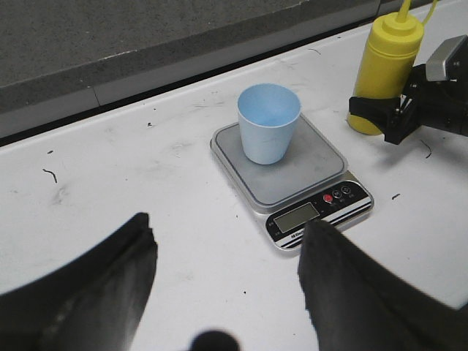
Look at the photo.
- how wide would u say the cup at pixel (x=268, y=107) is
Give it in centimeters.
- 6.5 cm.
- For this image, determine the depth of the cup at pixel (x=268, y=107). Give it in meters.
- 0.452 m.
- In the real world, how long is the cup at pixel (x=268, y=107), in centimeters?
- 10.0 cm.
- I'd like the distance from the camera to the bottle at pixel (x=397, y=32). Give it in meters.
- 0.418 m.
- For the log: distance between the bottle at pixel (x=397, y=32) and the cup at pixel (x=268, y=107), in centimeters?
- 17.0 cm.
